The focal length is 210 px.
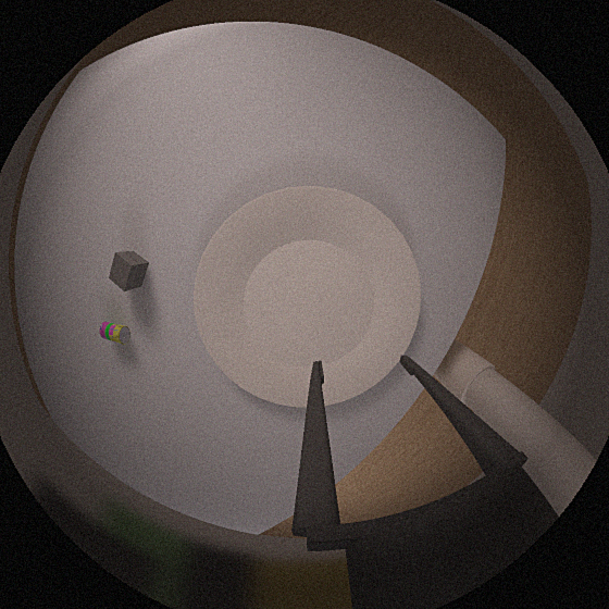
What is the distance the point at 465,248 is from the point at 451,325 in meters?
0.107

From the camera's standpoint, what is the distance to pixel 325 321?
0.719ft

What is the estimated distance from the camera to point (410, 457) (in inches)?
51.97

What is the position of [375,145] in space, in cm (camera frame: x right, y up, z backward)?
(8.0, 17.9, -17.4)

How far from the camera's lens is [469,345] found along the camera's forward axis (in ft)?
3.395

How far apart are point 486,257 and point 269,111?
341 mm

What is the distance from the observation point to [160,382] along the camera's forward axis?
24.0 cm

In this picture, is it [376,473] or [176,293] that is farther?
[376,473]

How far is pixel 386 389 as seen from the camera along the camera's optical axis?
25.3 cm

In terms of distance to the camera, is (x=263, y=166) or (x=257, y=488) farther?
(x=257, y=488)

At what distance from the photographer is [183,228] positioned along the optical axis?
0.626 feet

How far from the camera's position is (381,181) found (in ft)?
0.609

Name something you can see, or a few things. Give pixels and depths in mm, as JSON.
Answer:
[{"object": "block", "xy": [128, 270], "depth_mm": 166}, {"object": "battery", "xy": [114, 333], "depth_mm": 193}, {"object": "plate", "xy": [307, 295], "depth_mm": 211}]

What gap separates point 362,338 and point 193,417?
280 mm

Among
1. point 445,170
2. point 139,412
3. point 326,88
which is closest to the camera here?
point 326,88

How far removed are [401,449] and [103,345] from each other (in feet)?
6.256

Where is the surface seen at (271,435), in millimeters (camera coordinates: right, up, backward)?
(-51, -200, -269)

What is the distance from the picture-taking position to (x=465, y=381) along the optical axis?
0.249m
